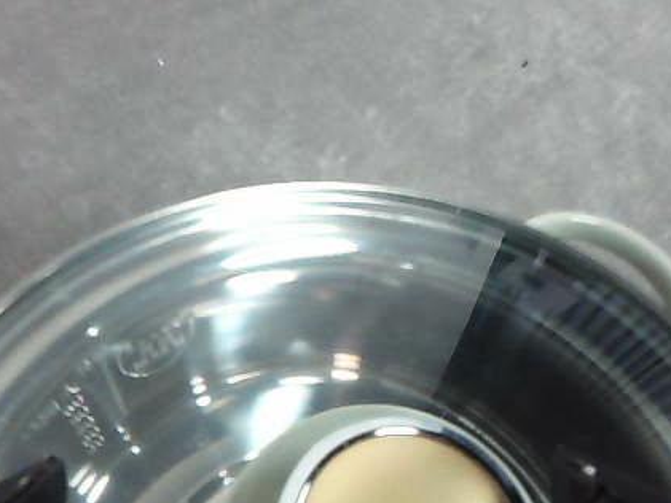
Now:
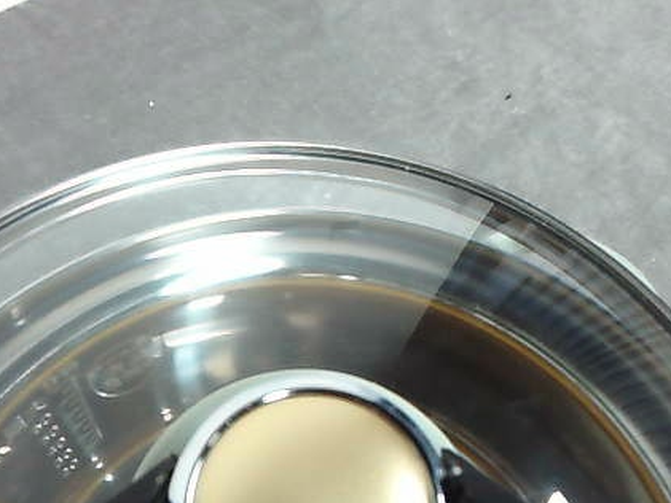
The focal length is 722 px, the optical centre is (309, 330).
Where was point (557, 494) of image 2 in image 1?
hidden
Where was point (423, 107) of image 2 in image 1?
[438, 72]
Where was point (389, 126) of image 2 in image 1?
[404, 92]
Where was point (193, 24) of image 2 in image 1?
out of view
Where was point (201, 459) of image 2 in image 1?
moved
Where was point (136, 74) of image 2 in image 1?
[144, 30]
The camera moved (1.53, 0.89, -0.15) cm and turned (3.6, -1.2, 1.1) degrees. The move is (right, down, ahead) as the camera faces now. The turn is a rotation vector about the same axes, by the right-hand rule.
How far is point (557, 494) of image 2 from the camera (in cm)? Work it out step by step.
In image 1: hidden, so can't triangulate
Estimated depth: about 17.8 cm
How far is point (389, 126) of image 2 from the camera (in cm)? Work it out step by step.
In image 1: (404, 92)
Lens distortion: small
With the camera's turn undone = (404, 92) rotated by (-3.6, 1.2, -1.1) degrees = (413, 139)
Parallax in x = 413 - 389 = 24 px
Pixels from centre = 413 - 309 = 104 px
Depth = (focal length * move right - pixels from centre * move ahead) / parallax = (722 * 1.53 - 104 * (-0.15)) / 24 = (1104.66 - (-15.6)) / 24 = 1120.26 / 24 = 46.7 cm
